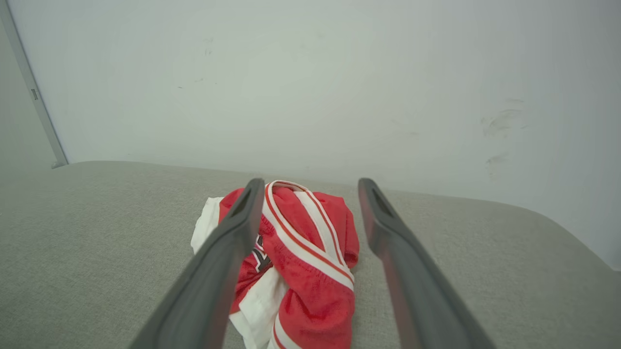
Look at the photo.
[request] Compute the depth of the garment seen at (300, 251) in camera coordinates.
(1) 204 mm
(2) 354 mm
[reply] (1)
[request] What is the distance between the camera and point (255, 111)?
(1) 1391 mm
(2) 654 mm
[reply] (2)
[request] What is the distance between the garment seen at (300, 251) and point (232, 75), measured point to point?
(1) 2422 mm
(2) 570 mm
(3) 1175 mm
(4) 4992 mm
[reply] (2)
[request] Pick the farther one: point (108, 116) or point (459, 227).
(1) point (108, 116)
(2) point (459, 227)
[reply] (1)
[request] I want to know how far point (401, 128) is from the camera.
(1) 596 mm
(2) 181 mm
(3) 328 mm
[reply] (1)
